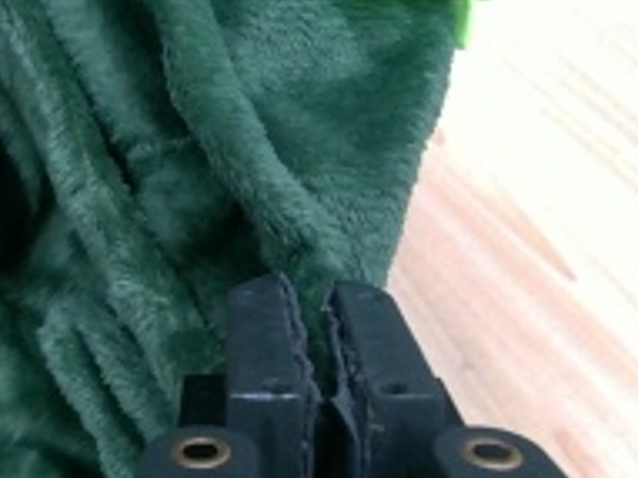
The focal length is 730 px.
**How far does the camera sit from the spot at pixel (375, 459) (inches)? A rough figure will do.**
Around 3 inches.

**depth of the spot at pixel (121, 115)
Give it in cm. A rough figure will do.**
Around 12 centimeters.

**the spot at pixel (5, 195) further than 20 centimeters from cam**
No.

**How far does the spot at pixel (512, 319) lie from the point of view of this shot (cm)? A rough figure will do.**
Around 26 centimeters.

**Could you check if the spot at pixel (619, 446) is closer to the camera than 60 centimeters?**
Yes.

